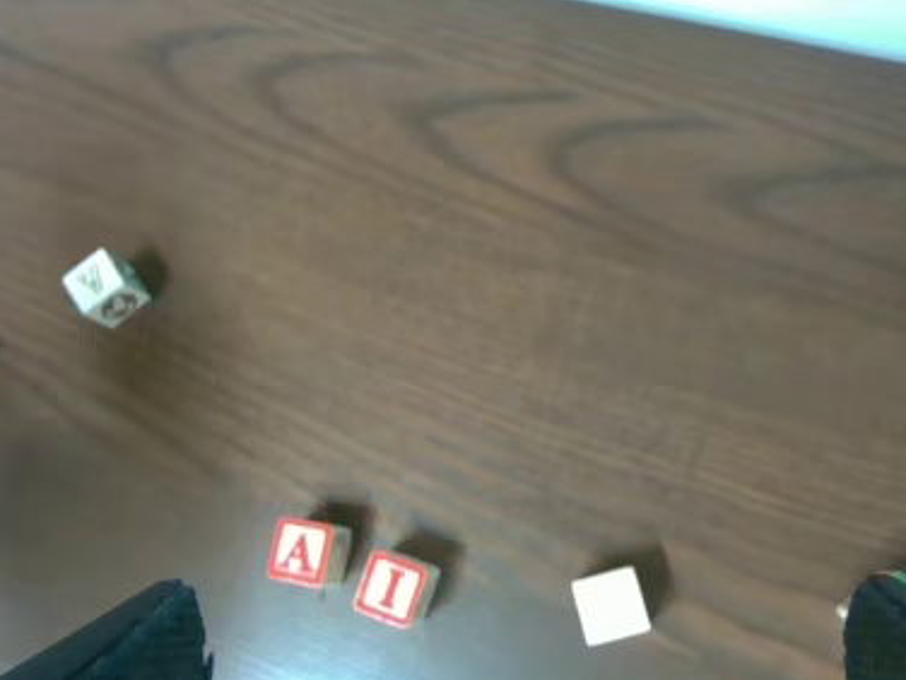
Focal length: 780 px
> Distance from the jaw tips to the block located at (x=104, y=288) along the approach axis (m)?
Close to 0.353 metres.
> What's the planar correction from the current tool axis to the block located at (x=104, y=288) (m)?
The gripper should go 0.240 metres left and 0.082 metres down.
